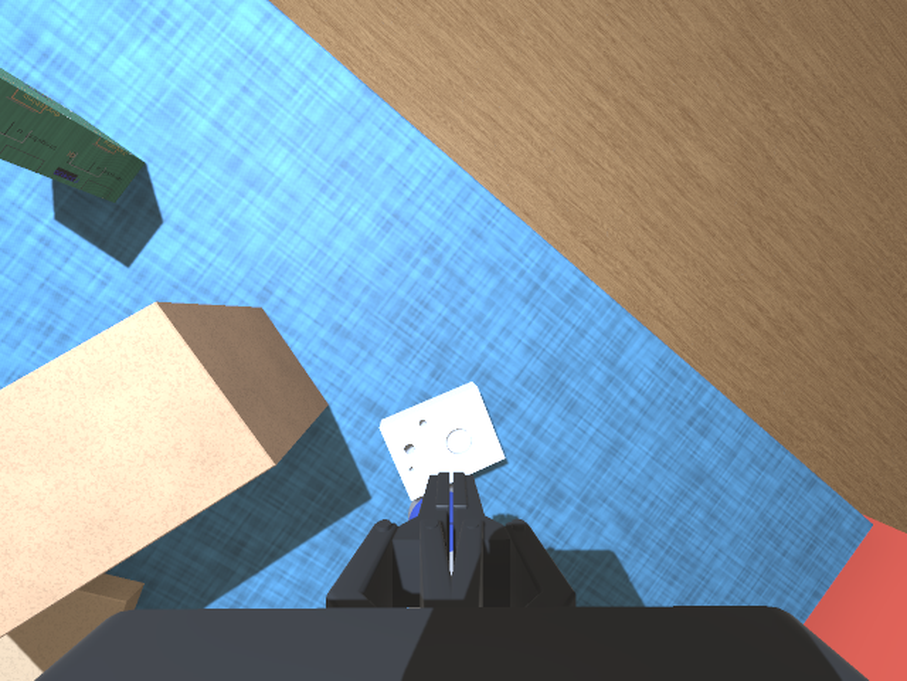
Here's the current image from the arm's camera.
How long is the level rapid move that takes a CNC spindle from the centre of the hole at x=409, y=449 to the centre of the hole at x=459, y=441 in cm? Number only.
4.4
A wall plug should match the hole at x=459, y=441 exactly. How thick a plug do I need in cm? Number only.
2.4
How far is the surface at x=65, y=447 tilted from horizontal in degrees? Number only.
0
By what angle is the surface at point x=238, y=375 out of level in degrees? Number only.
90
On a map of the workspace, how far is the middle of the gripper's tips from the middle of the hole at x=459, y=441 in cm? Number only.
4.0
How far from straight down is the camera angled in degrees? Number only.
9
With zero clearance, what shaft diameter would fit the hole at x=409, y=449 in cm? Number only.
0.9
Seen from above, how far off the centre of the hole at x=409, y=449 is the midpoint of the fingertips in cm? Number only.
3.9
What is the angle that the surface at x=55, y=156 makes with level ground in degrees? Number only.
90
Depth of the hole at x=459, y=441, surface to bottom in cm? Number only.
0.5
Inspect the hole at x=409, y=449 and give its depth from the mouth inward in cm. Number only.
1.1
